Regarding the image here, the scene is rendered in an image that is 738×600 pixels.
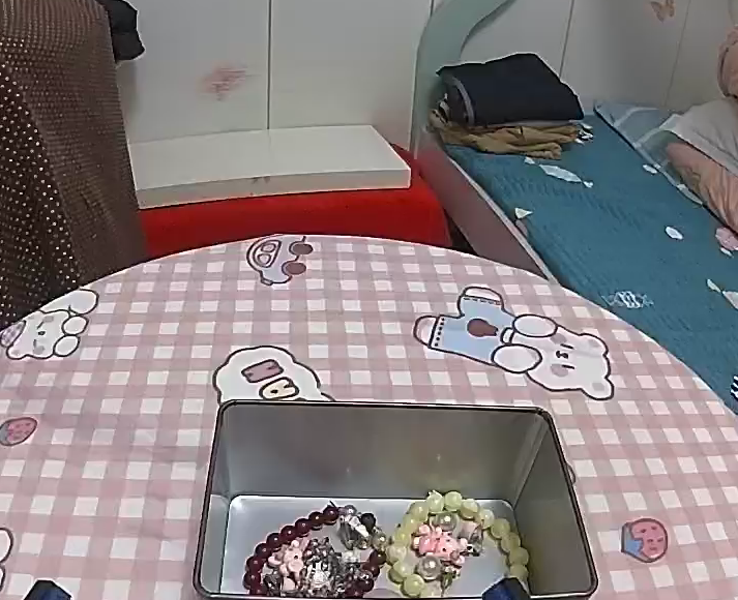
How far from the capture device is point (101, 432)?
329 millimetres

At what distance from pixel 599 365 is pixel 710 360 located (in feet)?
2.079

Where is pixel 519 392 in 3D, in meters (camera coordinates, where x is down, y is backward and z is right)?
(0.054, -0.385, 0.093)

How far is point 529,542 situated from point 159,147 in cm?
143.3

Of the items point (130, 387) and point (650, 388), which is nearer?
point (130, 387)

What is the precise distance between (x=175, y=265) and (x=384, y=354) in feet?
0.589

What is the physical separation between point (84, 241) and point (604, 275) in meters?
0.854

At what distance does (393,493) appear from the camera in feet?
0.996

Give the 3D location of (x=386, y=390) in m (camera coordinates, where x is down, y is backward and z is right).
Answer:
(0.053, -0.376, 0.011)

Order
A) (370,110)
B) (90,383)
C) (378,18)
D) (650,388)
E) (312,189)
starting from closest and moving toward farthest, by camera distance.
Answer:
(90,383)
(650,388)
(312,189)
(378,18)
(370,110)

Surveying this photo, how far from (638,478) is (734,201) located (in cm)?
124.6

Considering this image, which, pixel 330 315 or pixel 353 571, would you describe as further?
pixel 330 315

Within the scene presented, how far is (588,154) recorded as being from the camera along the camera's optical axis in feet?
5.028

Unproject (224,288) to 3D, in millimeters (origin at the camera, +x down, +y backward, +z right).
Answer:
(-10, -449, -102)

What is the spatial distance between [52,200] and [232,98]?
33.89 inches

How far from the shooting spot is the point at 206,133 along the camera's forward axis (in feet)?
5.151

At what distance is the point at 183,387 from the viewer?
1.196 ft

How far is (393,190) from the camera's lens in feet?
4.674

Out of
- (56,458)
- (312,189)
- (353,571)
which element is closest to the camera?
(353,571)

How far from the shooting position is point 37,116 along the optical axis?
741 mm

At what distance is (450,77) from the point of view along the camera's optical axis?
1.462 metres

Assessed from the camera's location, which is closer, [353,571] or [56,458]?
[353,571]

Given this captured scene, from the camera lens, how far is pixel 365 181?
1420 millimetres
